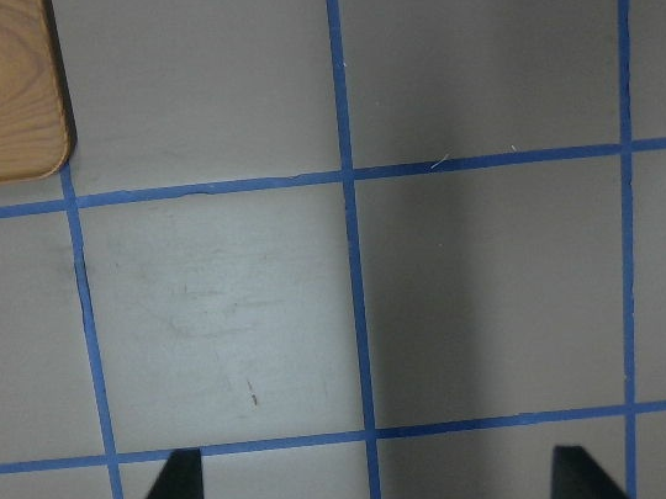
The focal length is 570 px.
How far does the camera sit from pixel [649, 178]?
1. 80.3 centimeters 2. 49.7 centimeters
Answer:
2
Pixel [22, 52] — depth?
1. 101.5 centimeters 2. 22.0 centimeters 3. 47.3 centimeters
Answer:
3
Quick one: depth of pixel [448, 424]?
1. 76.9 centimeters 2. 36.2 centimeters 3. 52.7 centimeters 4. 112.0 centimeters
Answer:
3
